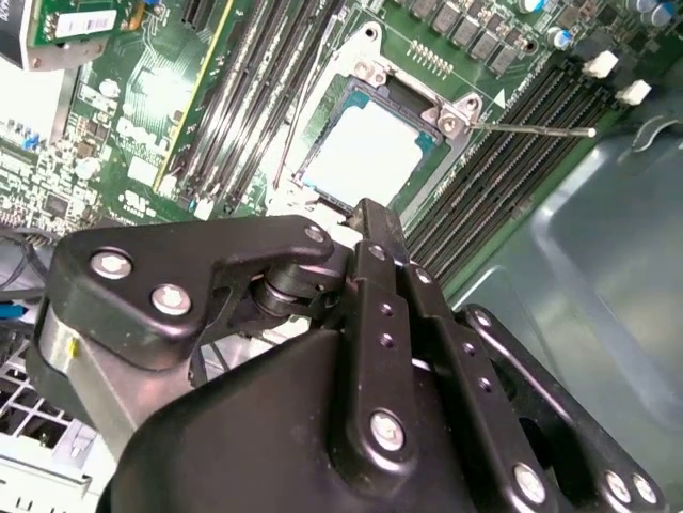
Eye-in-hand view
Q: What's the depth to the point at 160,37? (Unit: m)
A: I'd say 0.187 m.
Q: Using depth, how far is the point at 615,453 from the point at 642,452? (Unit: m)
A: About 0.048 m, straight-line.
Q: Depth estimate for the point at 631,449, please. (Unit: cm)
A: 12.9 cm from the camera.
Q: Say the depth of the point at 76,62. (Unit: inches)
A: Around 6.2 in.
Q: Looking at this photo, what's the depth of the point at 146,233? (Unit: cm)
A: It's 8.5 cm away.
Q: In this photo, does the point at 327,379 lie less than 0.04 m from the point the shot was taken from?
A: No
